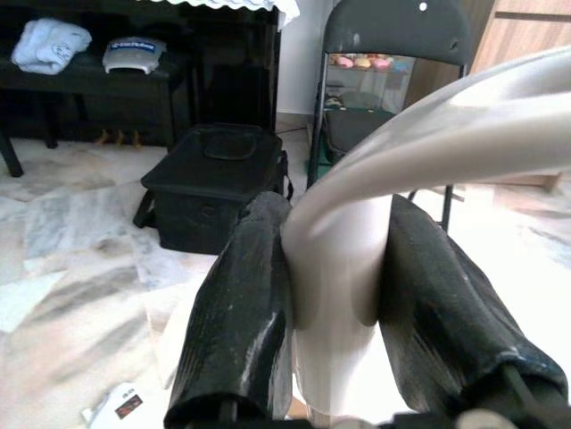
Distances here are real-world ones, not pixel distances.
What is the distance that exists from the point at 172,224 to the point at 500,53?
4.079 ft

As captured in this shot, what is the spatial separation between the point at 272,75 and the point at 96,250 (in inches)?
31.77

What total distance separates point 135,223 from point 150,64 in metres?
0.484

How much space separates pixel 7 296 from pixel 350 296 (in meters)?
1.111

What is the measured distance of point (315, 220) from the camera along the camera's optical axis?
0.061 metres

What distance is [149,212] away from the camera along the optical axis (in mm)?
1117

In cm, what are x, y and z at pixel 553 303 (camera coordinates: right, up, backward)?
(74.6, -27.4, -101.6)

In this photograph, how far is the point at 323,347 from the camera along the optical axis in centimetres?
8.0

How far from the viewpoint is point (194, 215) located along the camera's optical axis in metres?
0.979

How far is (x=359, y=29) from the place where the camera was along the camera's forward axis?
974mm

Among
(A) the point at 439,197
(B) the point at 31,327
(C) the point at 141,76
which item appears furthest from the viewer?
(A) the point at 439,197

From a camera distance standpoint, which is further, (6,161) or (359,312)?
(6,161)

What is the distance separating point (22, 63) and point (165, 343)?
88.7cm

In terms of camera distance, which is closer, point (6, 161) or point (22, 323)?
point (22, 323)

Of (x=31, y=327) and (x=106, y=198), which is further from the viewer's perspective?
(x=106, y=198)

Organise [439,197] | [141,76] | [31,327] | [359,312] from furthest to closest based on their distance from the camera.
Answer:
[439,197] → [141,76] → [31,327] → [359,312]

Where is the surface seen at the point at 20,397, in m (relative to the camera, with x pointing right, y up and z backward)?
(-0.543, -0.386, -0.727)

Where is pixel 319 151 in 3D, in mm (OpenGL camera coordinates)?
(90, 156, -1024)

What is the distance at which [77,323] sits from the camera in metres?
0.855

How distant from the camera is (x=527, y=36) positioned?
1233mm

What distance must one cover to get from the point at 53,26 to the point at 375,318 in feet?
4.483

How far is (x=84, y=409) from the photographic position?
2.336 feet

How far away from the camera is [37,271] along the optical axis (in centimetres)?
96.0
